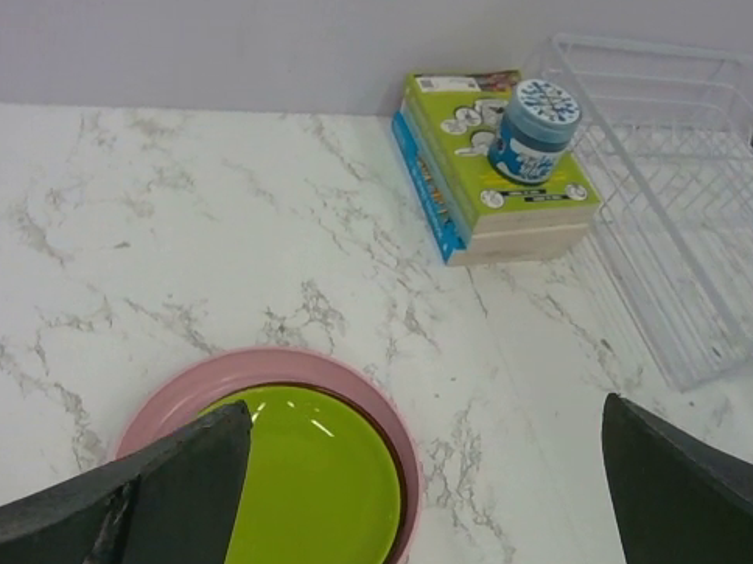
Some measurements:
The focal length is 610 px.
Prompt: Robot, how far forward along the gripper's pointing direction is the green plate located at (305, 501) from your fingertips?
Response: 3.7 inches.

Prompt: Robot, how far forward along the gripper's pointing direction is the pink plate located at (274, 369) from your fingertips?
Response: 7.5 inches.

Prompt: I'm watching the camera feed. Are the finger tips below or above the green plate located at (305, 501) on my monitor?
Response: Above.

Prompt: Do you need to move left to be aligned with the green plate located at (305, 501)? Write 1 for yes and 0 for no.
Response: 1

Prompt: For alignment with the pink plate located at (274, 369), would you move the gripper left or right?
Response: Left.

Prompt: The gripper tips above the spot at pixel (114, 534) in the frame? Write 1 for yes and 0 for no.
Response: 1.

